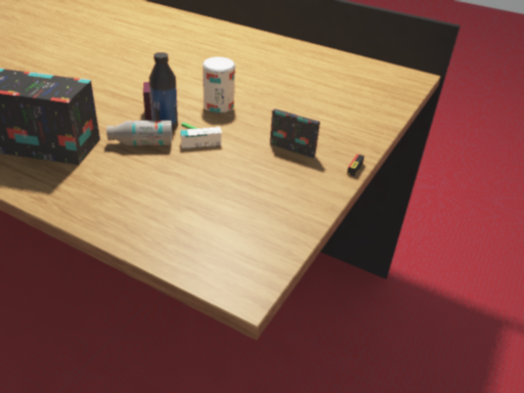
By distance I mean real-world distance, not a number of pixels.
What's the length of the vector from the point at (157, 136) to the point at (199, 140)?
3 in
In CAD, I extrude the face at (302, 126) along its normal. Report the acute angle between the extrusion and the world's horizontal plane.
0°
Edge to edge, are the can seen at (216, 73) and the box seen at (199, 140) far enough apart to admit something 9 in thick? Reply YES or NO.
NO
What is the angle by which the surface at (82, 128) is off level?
90°
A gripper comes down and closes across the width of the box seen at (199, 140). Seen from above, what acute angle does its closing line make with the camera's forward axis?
14°
